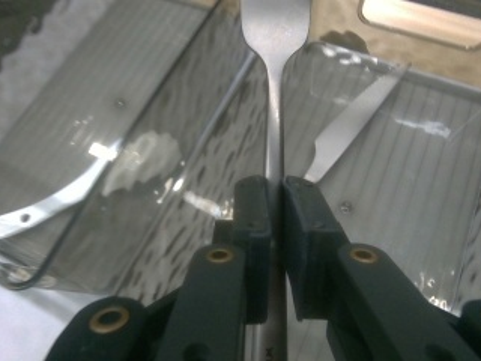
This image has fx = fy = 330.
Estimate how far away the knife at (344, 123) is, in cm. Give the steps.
True size ≈ 1.9 cm
Endpoints: (337, 117), (357, 133)
Apparent size = √((357 − 337)² + (133 − 117)²) = 26 px
Depth = focal length × true size / apparent size = 330 × 1.9 / 26 = 24.1 cm
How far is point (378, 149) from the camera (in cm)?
22.8
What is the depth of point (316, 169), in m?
0.23
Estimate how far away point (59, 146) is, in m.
0.25
